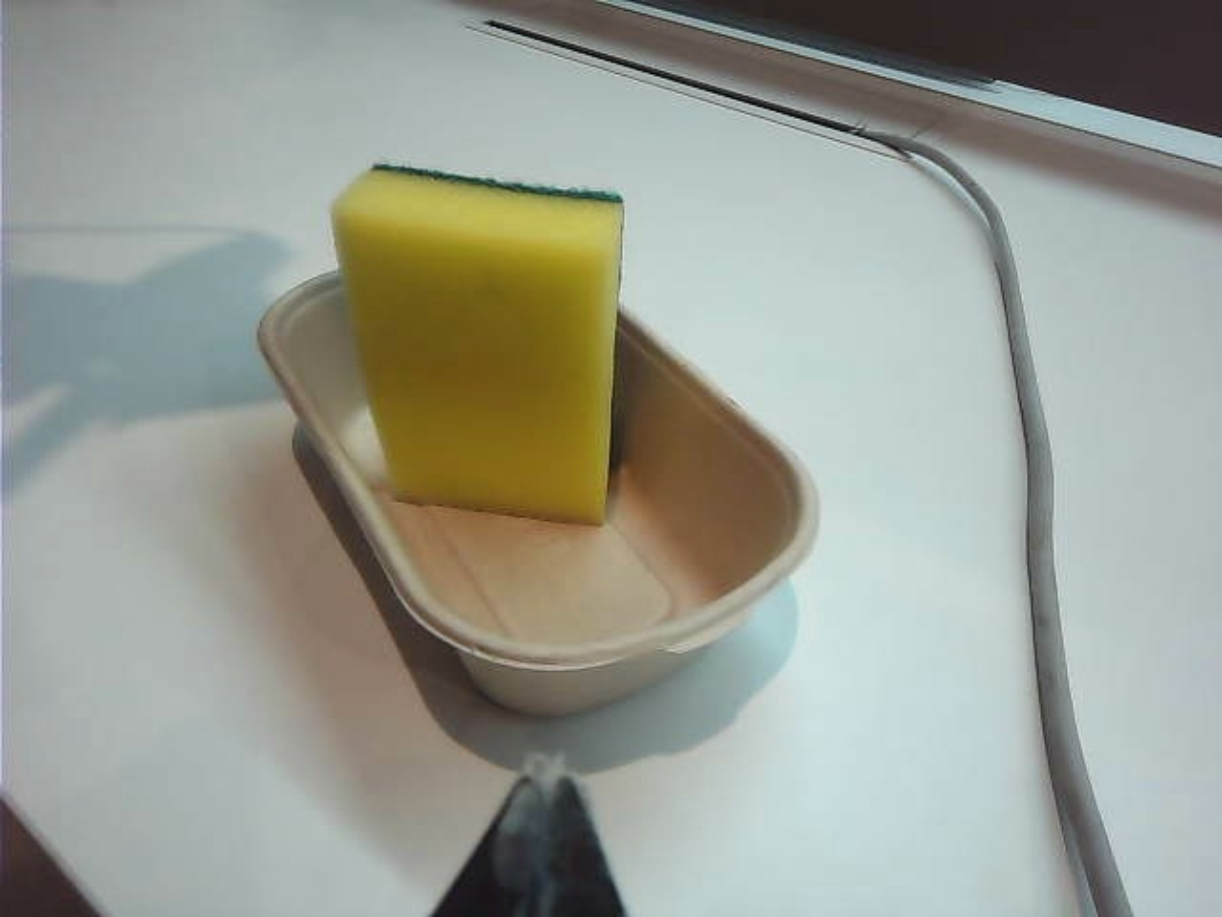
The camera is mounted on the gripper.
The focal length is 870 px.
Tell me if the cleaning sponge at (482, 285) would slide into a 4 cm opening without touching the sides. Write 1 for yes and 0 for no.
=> 0
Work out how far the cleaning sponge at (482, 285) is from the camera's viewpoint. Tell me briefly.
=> The camera is separated from the cleaning sponge at (482, 285) by 21.7 cm.
